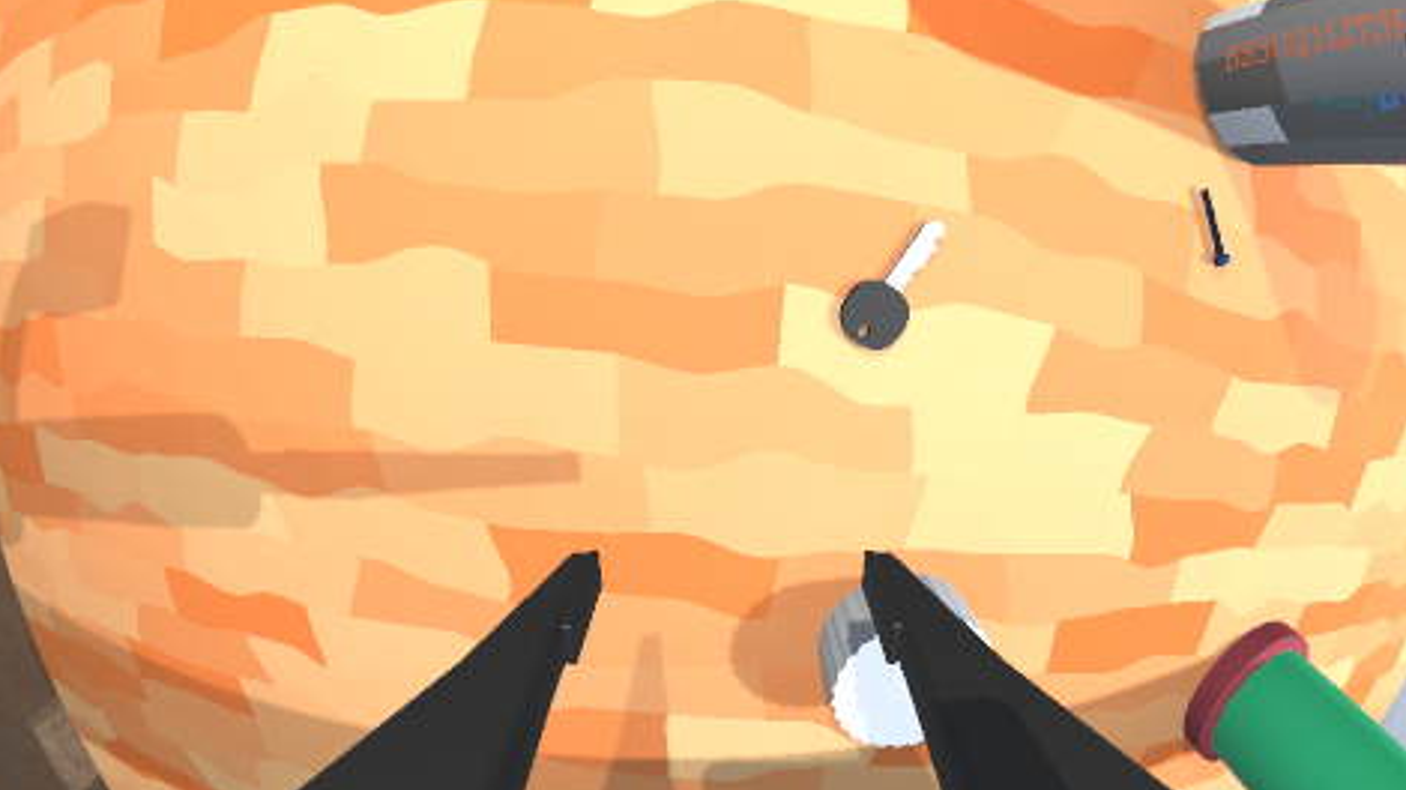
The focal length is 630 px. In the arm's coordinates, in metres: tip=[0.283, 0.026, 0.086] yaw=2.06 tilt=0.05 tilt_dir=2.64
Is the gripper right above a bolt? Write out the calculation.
Bolt: at (1216, 234)
Where the gripper would land: (723, 463)
Offset right in the image ~ 0.190 m
Offset up in the image ~ 0.088 m
Image right, in the arm's axes = (cos(yaw), sin(yaw)) = (cos(2.06), sin(2.06)) = (-0.470, 0.883)
Image up, in the arm's axes = (-sin(yaw), cos(yaw)) = (-0.883, -0.470)
Move = offset right * image right + offset up * image up = 0.190 * (-0.470, 0.883) + 0.088 * (-0.883, -0.470) = (-0.167, 0.126) m
Target = tip + move = (0.283, 0.026) + (-0.167, 0.126) = (0.116, 0.152) m
Distance to move = sqrt((-0.167)**2 + 0.126**2) = 0.209 m
Lined up (within 0.02 m)? 0.209 >= 0.02, so no
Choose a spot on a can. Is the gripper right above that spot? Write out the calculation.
Can: at (1329, 94)
Where the gripper would land: (723, 463)
Offset right in the image ~ 0.184 m
Offset up in the image ~ 0.137 m
Image right, in the arm's axes = (cos(yaw), sin(yaw)) = (cos(2.06), sin(2.06)) = (-0.470, 0.883)
Image up, in the arm's axes = (-sin(yaw), cos(yaw)) = (-0.883, -0.470)
Move = offset right * image right + offset up * image up = 0.184 * (-0.470, 0.883) + 0.137 * (-0.883, -0.470) = (-0.207, 0.098) m
Target = tip + move = (0.283, 0.026) + (-0.207, 0.098) = (0.076, 0.124) m
Distance to move = sqrt((-0.207)**2 + 0.098**2) = 0.229 m
Lined up (within 0.02 m)? 0.229 >= 0.02, so no
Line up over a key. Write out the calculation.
Key: at (886, 294)
Where the gripper would land: (723, 463)
Offset right in the image ~ 0.052 m
Offset up in the image ~ 0.056 m
Image right, in the arm's axes = (cos(yaw), sin(yaw)) = (cos(2.06), sin(2.06)) = (-0.470, 0.883)
Image up, in the arm's axes = (-sin(yaw), cos(yaw)) = (-0.883, -0.470)
Move = offset right * image right + offset up * image up = 0.052 * (-0.470, 0.883) + 0.056 * (-0.883, -0.470) = (-0.074, 0.020) m
Target = tip + move = (0.283, 0.026) + (-0.074, 0.020) = (0.209, 0.046) m
Distance to move = sqrt((-0.074)**2 + 0.020**2) = 0.077 m
Lined up already (within 0.02 m)? 0.077 >= 0.02, so no
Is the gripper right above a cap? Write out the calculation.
Cap: at (866, 674)
Where the gripper would land: (723, 463)
Offset right in the image ~ 0.047 m
Offset up in the image ~ -0.067 m
Image right, in the arm's axes = (cos(yaw), sin(yaw)) = (cos(2.06), sin(2.06)) = (-0.470, 0.883)
Image up, in the arm's axes = (-sin(yaw), cos(yaw)) = (-0.883, -0.470)
Move = offset right * image right + offset up * image up = 0.047 * (-0.470, 0.883) + (-0.067) * (-0.883, -0.470) = (0.037, 0.073) m
Target = tip + move = (0.283, 0.026) + (0.037, 0.073) = (0.320, 0.099) m
Distance to move = sqrt(0.037**2 + 0.073**2) = 0.082 m
Lined up (within 0.02 m)? 0.082 >= 0.02, so no
